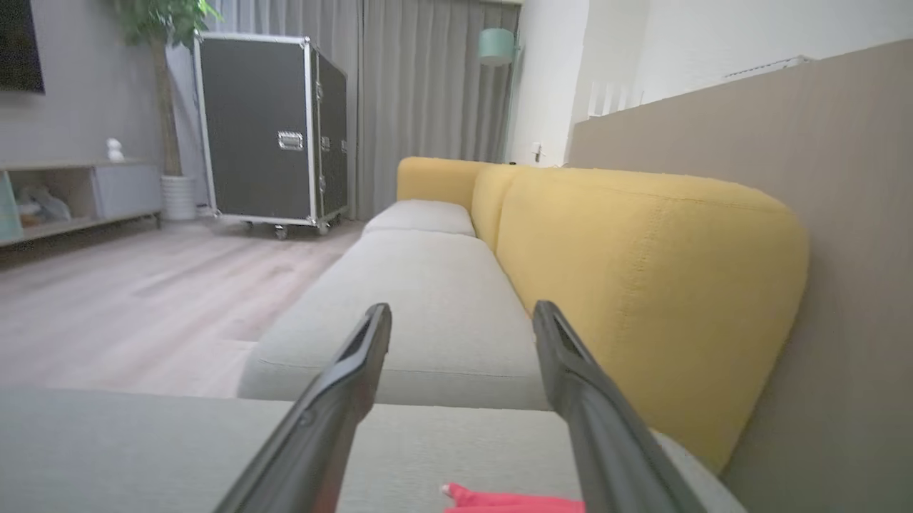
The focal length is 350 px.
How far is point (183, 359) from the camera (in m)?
1.099
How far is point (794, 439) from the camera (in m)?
0.527
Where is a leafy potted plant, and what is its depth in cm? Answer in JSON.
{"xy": [160, 22], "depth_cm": 238.8}
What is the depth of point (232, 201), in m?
2.447
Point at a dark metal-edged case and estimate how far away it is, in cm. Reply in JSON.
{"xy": [271, 84], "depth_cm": 221.2}
